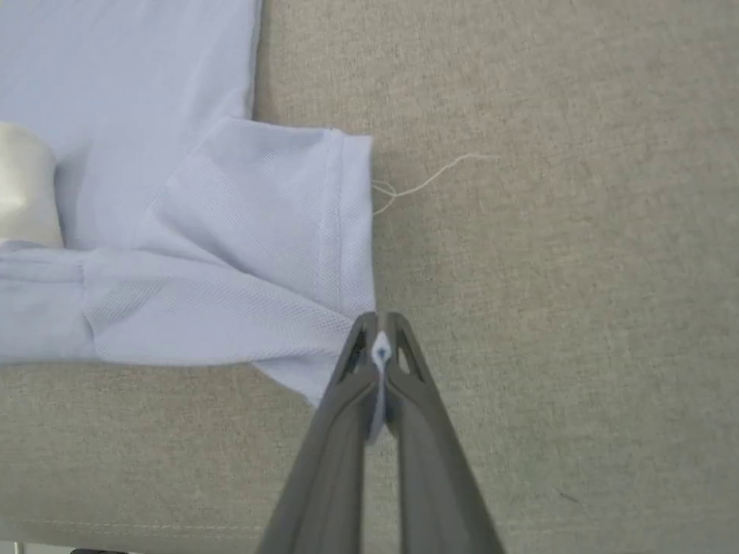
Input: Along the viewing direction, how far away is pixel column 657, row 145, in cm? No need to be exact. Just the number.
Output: 14
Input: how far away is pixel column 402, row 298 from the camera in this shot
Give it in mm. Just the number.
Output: 160
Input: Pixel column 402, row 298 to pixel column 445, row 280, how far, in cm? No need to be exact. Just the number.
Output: 2
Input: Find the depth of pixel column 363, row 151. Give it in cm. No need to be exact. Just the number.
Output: 16
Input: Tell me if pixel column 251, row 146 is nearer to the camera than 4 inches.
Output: nope
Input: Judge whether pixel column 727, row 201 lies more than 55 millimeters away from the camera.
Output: yep
